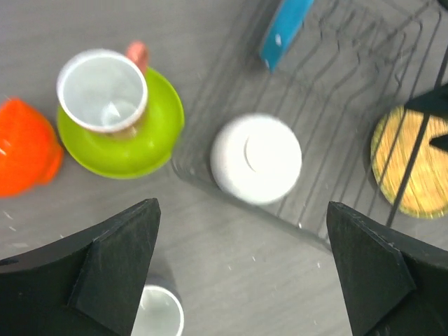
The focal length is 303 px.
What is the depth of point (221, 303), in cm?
39.4
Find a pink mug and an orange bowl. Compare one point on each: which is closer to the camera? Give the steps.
Pink mug: pixel (104, 90), depth ~ 33.0 cm
Orange bowl: pixel (12, 148), depth ~ 28.0 cm
Comparison: 28.0 < 33.0
Answer: orange bowl
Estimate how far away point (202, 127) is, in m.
0.420
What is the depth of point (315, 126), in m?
0.457
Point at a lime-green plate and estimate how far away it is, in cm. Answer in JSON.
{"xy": [153, 137], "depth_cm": 39.9}
